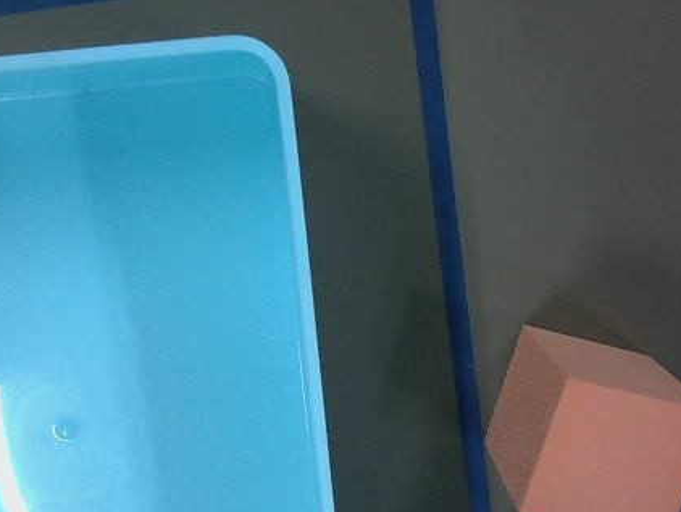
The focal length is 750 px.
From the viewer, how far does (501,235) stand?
327mm

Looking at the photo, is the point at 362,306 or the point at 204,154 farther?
the point at 362,306

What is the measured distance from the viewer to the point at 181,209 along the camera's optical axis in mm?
314

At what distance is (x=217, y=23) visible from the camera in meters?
0.30

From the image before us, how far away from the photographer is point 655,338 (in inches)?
13.43

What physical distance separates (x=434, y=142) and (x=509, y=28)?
56mm

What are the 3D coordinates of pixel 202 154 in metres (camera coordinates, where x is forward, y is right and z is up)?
(0.309, -0.057, 0.042)

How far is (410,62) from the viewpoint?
0.31m

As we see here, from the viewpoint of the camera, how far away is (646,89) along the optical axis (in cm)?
31.5

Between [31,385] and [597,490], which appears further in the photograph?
[31,385]

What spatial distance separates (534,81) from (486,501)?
0.19m

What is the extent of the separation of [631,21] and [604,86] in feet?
0.09

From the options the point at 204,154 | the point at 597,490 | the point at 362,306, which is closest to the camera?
the point at 597,490

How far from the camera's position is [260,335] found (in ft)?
1.07

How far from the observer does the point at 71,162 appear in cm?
30.8

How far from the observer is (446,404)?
0.34 m

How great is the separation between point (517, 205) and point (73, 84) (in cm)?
19.0

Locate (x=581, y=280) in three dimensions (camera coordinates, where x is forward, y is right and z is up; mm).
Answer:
(334, 107, -11)

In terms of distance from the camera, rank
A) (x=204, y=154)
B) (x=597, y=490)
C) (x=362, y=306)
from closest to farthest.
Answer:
(x=597, y=490)
(x=204, y=154)
(x=362, y=306)

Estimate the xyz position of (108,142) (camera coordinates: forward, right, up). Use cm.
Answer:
(30.7, -9.6, 4.7)

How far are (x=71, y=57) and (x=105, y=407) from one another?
7.05 inches

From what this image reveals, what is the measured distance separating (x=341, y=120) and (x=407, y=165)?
3.4cm
